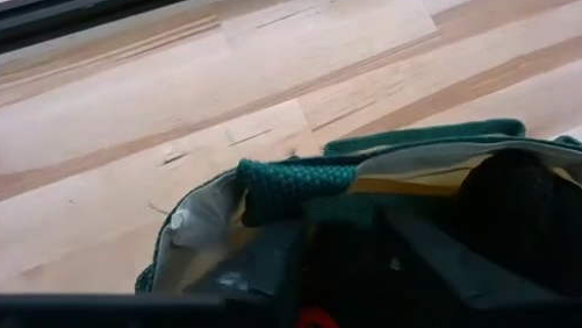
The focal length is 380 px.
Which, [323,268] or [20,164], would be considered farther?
[20,164]

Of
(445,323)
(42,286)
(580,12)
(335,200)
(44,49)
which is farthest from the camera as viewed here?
(580,12)

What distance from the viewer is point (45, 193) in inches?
9.03

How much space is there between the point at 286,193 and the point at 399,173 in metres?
0.03

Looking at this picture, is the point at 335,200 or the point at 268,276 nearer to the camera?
the point at 268,276

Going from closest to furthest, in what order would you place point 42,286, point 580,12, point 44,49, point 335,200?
point 335,200, point 42,286, point 44,49, point 580,12

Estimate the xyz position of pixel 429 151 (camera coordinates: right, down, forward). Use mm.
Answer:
(36, -3, 97)

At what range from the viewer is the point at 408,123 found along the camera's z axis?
25.6cm

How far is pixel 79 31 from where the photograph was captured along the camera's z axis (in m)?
0.26

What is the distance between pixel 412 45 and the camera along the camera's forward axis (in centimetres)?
27.3

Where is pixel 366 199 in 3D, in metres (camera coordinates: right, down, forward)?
(0.020, 0.009, 0.099)

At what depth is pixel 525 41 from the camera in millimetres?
280

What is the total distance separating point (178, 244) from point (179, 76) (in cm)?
18.5

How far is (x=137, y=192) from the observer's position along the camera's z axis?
0.23 meters

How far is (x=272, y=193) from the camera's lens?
95 millimetres

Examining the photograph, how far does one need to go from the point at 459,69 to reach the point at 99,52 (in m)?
0.25

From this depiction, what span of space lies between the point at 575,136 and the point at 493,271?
0.26 meters

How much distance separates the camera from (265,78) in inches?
10.20

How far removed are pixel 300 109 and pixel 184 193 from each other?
93 millimetres

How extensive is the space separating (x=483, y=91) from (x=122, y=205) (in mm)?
257

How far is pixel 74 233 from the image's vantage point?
224 millimetres

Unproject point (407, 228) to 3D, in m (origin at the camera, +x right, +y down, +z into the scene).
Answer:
(0.026, 0.014, 0.082)

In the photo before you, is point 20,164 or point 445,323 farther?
point 20,164
